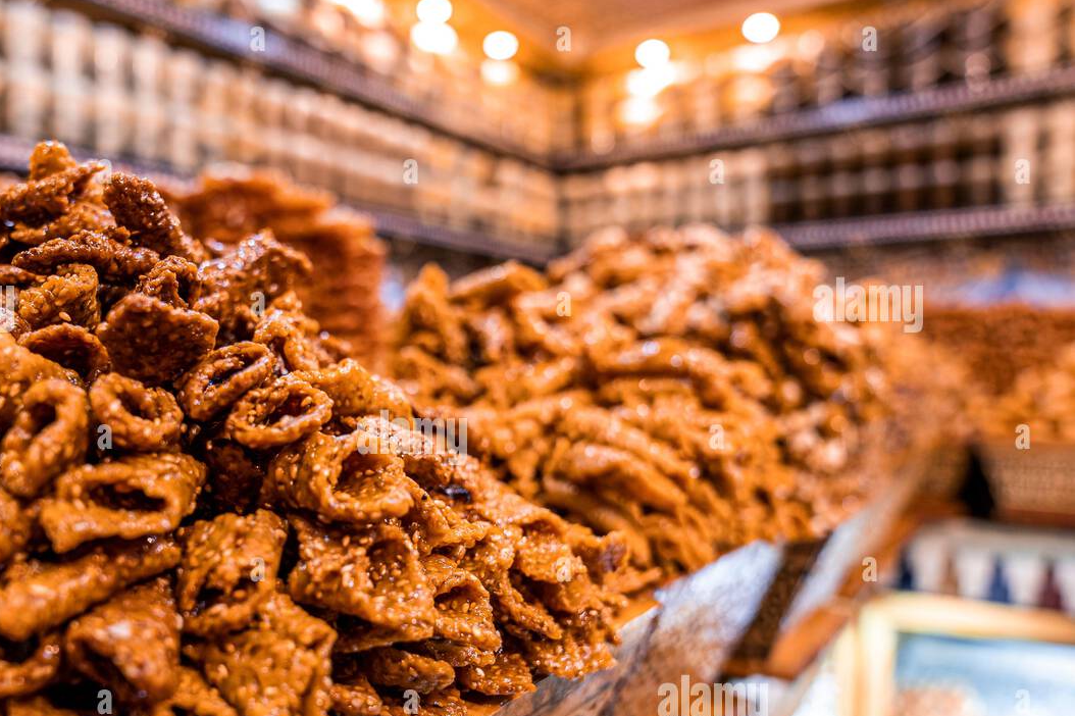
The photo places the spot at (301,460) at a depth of 71.7 cm.
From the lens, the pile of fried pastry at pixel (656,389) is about 114.6 cm away.
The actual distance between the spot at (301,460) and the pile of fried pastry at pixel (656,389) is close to 53.6 cm.
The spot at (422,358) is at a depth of 115.6 cm.
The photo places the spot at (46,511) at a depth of 64.8 cm.
